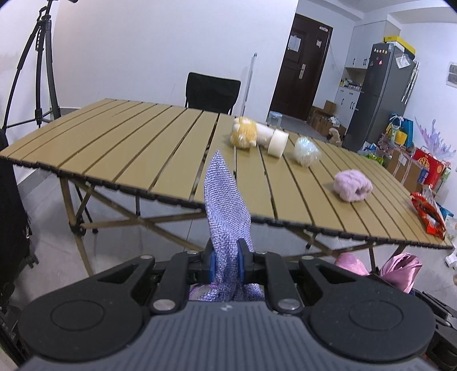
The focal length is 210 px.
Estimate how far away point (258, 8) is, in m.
1.326
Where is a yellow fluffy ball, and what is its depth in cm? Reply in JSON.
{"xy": [244, 133], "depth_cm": 44.9}
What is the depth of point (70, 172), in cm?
27.2
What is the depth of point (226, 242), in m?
0.129
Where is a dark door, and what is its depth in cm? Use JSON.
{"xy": [297, 66], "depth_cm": 349.5}
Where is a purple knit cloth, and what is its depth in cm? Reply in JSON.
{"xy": [224, 200], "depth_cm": 14.8}
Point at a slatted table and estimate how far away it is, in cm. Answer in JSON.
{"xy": [143, 148], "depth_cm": 38.2}
